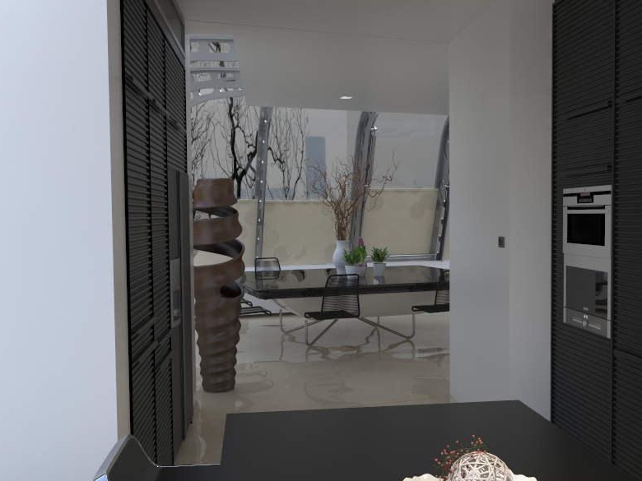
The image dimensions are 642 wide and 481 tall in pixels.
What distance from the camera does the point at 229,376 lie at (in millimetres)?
6293

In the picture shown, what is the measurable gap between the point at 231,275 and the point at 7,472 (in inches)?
136

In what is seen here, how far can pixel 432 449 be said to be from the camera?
2004mm

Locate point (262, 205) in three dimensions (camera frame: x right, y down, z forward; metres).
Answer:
(-0.85, -0.51, 10.77)

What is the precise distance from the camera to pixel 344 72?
718 cm

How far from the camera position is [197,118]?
33.9 feet

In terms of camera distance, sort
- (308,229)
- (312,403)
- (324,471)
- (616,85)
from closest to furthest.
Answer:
1. (324,471)
2. (616,85)
3. (312,403)
4. (308,229)

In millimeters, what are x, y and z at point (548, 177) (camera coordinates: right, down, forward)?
(1427, -398, 4517)

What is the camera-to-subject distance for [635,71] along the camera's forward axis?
3.53 metres

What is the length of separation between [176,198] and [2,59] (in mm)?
1937

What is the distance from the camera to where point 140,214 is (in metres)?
3.42

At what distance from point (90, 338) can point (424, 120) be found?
361 inches

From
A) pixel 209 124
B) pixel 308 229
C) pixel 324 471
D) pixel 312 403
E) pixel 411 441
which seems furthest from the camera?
pixel 308 229

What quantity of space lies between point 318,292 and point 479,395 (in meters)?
2.77

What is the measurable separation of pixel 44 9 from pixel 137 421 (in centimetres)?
173

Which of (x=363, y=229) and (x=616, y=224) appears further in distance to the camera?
(x=363, y=229)

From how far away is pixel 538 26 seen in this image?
4.48m

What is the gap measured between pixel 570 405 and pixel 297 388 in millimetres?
2694

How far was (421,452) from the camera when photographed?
6.49 feet

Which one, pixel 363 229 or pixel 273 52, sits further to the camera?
pixel 363 229

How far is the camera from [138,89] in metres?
3.39

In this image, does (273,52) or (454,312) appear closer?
(454,312)

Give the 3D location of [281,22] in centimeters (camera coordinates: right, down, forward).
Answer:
(-29, -158, 532)
